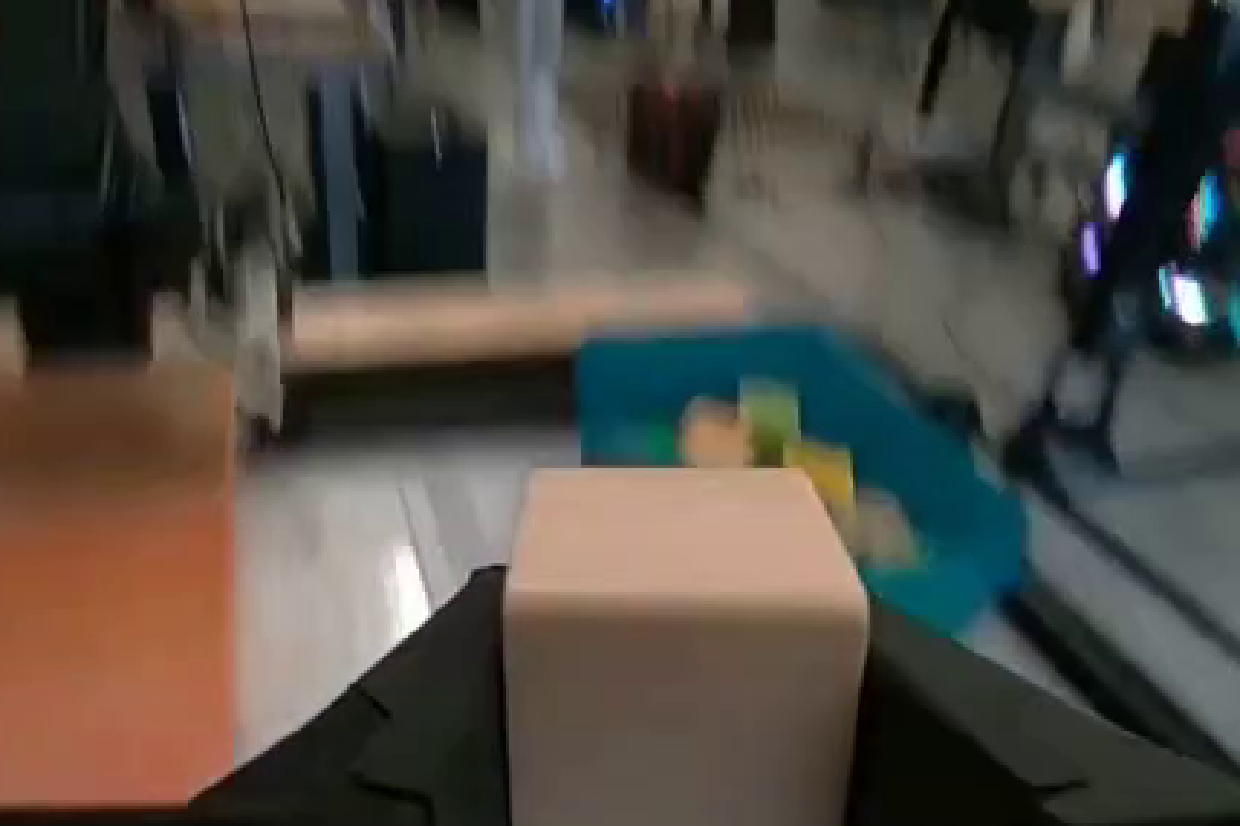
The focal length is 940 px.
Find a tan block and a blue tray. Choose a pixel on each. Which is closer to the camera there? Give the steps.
Tan block: pixel (683, 581), depth ~ 8.1 cm
Blue tray: pixel (646, 376), depth ~ 44.9 cm
Depths: 8.1 < 44.9
Closer: tan block
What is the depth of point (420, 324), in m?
0.584
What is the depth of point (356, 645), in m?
0.350
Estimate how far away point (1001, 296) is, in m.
2.857
